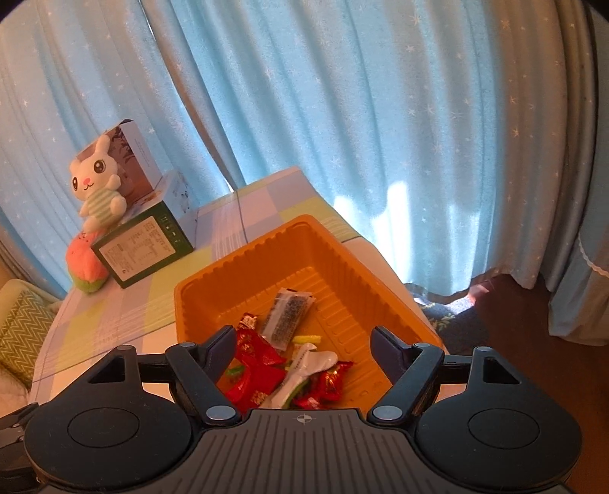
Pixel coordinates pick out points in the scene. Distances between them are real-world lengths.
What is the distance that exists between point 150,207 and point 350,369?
44.6 centimetres

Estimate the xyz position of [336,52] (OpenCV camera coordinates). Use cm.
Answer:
(7.9, -49.6, 53.7)

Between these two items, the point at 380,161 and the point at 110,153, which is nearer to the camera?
the point at 110,153

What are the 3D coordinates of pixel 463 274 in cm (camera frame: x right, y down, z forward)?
(61.6, 4.5, 97.7)

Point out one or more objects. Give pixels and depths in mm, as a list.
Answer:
- tray (343, 258): 302 mm

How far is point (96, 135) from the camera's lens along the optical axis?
0.666 meters

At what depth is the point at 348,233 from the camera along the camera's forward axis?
438 millimetres

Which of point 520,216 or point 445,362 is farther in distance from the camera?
point 520,216

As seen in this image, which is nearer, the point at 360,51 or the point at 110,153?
the point at 110,153

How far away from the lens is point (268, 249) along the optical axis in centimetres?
38.4

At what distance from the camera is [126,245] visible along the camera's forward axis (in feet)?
1.631

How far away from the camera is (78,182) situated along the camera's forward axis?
43.4 cm

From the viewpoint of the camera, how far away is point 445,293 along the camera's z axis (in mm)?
1045

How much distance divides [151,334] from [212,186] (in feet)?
1.526

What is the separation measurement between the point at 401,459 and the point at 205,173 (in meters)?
0.776

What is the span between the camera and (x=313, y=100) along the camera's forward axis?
64.9cm

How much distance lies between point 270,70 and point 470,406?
734 mm

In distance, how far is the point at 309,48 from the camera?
55.5cm
